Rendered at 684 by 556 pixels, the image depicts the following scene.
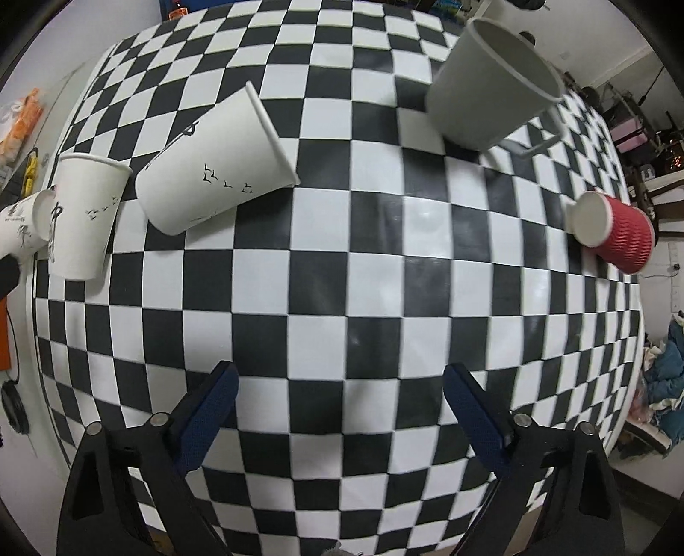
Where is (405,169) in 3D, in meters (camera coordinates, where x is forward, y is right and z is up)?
(0.171, 0.047, 0.087)

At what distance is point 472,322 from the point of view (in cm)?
17.5

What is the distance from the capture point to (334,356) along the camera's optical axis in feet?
0.542

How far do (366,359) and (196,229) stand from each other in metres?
0.143

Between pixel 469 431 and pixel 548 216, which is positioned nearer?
pixel 469 431

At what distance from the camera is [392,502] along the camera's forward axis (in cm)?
16.8

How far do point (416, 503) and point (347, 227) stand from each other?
23.9 cm

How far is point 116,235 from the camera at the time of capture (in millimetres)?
149

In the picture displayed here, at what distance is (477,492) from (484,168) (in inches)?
11.89

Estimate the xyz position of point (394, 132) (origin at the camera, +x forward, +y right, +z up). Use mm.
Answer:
(171, 41, 119)

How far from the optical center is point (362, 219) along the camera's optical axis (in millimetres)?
168

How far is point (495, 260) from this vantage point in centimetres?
17.8

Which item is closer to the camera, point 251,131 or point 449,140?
point 251,131

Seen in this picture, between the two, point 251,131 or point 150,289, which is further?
point 150,289

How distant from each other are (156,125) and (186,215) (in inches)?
5.04

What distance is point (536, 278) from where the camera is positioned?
7.21 inches

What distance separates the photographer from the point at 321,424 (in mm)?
164

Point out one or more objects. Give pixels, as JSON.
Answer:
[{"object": "red ribbed cup", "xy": [611, 233]}, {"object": "grey mug", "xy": [492, 81]}]
